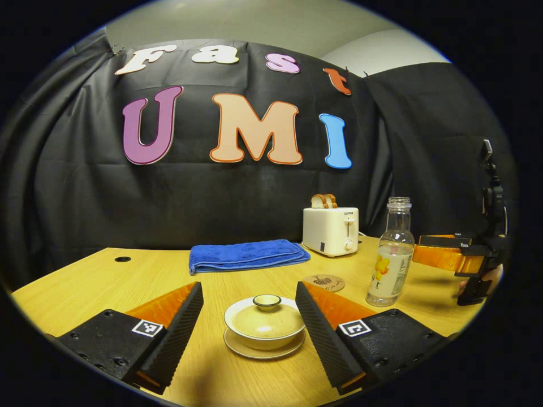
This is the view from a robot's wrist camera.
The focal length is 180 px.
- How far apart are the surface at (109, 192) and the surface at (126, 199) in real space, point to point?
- A string stretched from the surface at (109, 192) to the surface at (126, 199) would measure 8.4 centimetres.
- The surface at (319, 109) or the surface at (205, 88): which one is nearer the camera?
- Out of the surface at (319, 109) and the surface at (205, 88), closest to the camera is the surface at (205, 88).
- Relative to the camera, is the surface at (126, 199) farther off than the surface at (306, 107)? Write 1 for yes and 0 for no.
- 0
